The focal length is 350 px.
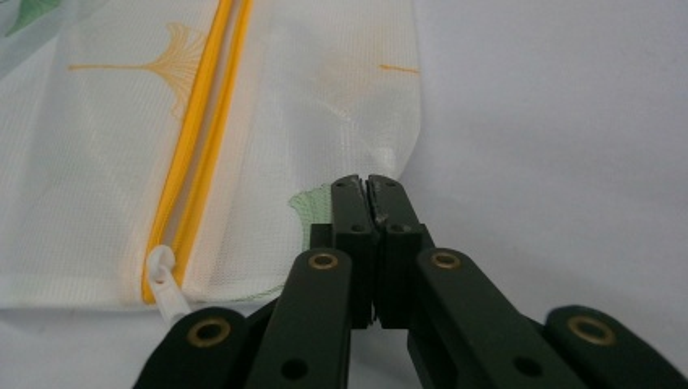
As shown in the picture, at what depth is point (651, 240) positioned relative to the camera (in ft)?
0.34

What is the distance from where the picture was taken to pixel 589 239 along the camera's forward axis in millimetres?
105

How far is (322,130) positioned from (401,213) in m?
0.05

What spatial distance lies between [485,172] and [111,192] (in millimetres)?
128

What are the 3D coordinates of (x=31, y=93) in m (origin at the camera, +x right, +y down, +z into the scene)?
(-0.139, -0.045, 0.156)

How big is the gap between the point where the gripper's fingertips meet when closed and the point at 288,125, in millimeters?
45

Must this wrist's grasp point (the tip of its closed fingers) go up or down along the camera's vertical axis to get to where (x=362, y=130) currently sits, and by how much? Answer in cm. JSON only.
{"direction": "up", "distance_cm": 2.8}

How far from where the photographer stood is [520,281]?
10.2 cm

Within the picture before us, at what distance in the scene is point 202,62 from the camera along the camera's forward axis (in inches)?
6.17

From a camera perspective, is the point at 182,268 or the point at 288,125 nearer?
the point at 182,268

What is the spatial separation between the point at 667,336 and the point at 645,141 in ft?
0.21

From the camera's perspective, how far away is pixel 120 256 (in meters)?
0.11

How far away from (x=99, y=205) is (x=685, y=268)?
17.9cm

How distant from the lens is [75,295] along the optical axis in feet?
0.34

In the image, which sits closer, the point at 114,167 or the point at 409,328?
the point at 409,328

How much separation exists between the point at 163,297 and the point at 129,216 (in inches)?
1.27

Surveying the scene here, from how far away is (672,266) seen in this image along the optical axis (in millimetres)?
99

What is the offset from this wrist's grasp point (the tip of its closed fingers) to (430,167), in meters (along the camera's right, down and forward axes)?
(0.020, -0.015, 0.004)

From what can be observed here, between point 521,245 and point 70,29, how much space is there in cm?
22.7

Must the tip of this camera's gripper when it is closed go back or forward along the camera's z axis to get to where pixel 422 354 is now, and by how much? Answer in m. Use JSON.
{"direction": "back", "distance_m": 0.043}

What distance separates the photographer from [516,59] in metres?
0.14

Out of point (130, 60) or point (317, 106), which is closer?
point (317, 106)

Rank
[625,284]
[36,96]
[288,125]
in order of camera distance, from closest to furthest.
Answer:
[625,284]
[288,125]
[36,96]

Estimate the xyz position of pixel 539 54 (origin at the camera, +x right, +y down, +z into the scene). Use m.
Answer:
(0.079, -0.057, 0.142)

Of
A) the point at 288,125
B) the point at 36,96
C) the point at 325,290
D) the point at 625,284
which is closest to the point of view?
the point at 325,290

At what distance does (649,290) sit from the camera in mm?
97

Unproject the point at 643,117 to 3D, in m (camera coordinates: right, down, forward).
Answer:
(0.105, -0.027, 0.123)
